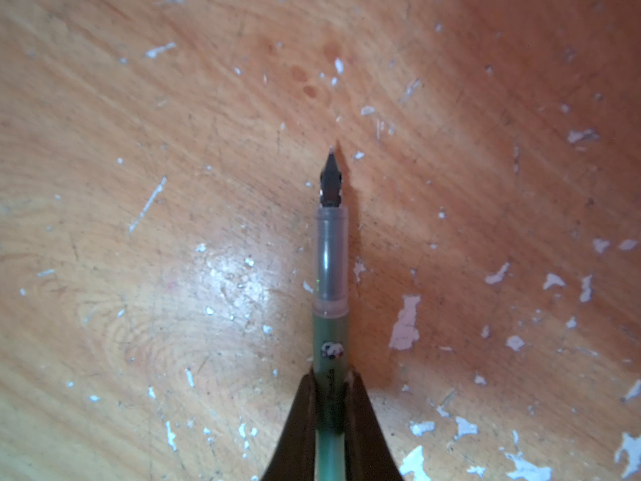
* **deeper of the spot at (405, 67) and the spot at (244, 392):** The spot at (244, 392)
* **the spot at (623, 22) camera range:** 7 cm
* **distance camera to the spot at (211, 360):** 10 cm
* **the spot at (405, 67) / the spot at (337, 189) distance:** 4 cm
* **sensor-to-spot at (270, 245) distance:** 9 cm
* **measured depth of the spot at (337, 189):** 8 cm
* **d(the spot at (244, 392), the spot at (623, 22)):** 16 cm
